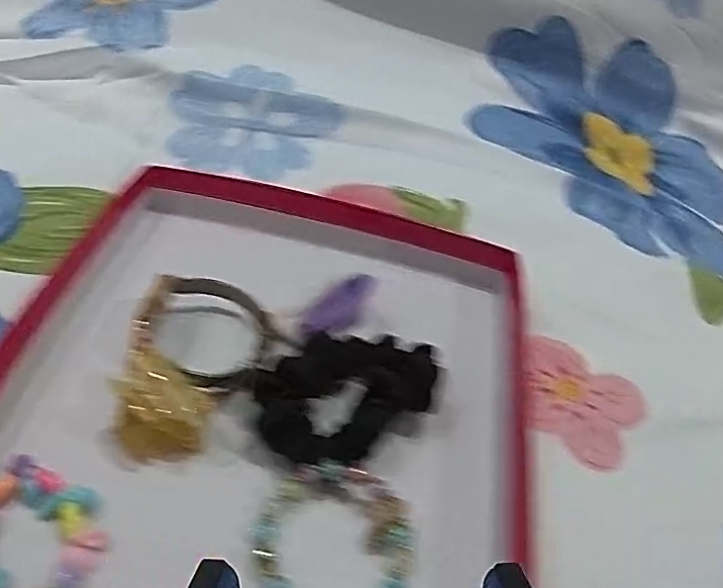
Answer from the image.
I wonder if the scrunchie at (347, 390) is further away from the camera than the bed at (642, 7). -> No
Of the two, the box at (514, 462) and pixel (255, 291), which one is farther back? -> Pixel (255, 291)
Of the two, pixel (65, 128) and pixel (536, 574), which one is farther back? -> Pixel (65, 128)
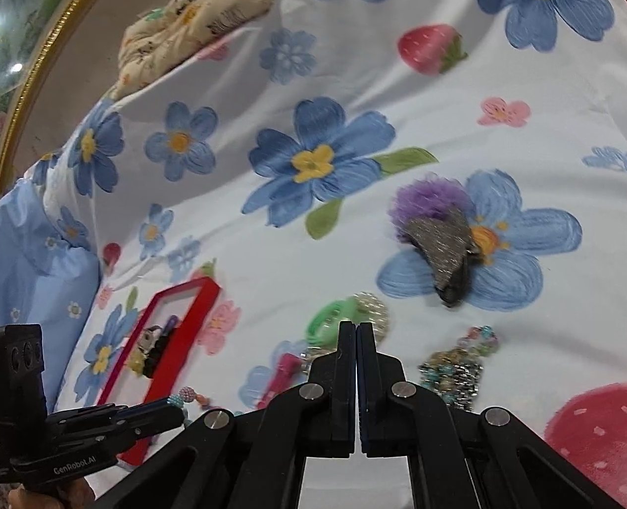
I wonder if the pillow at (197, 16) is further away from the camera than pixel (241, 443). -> Yes
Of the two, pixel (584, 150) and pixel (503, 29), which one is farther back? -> Pixel (503, 29)
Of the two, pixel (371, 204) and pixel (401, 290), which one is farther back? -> Pixel (371, 204)
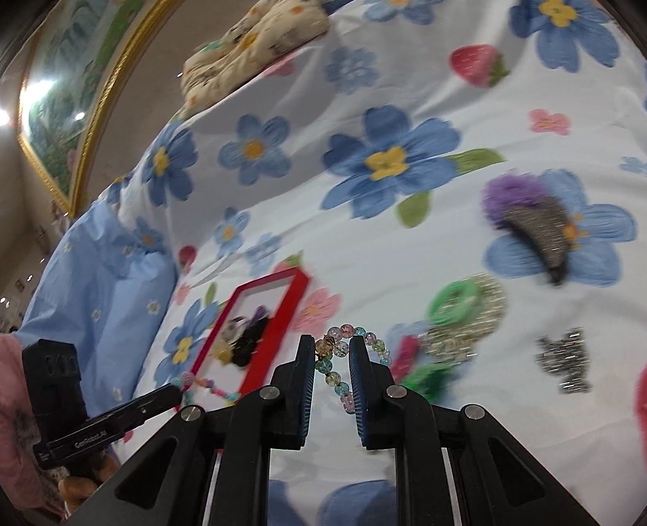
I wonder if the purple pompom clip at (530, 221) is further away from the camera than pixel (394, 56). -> No
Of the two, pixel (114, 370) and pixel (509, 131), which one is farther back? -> Pixel (114, 370)
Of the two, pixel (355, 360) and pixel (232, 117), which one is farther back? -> Pixel (232, 117)
